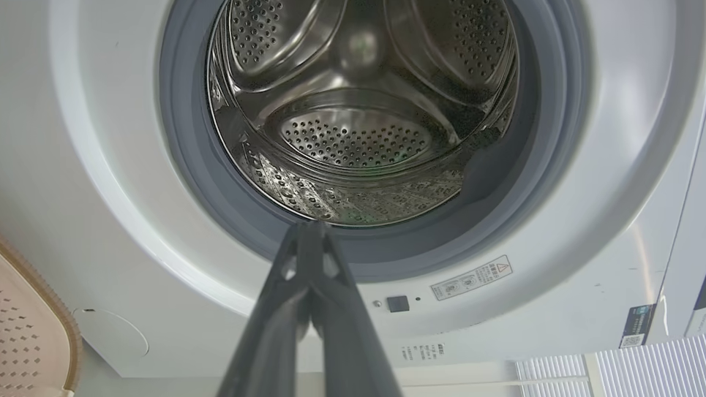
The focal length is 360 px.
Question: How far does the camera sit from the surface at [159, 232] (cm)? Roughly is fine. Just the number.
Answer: 37

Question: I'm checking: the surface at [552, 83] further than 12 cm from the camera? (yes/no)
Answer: Yes

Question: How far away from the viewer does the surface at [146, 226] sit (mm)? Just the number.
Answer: 363

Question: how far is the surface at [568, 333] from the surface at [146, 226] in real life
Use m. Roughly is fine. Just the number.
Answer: 0.46

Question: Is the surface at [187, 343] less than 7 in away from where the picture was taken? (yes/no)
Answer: No

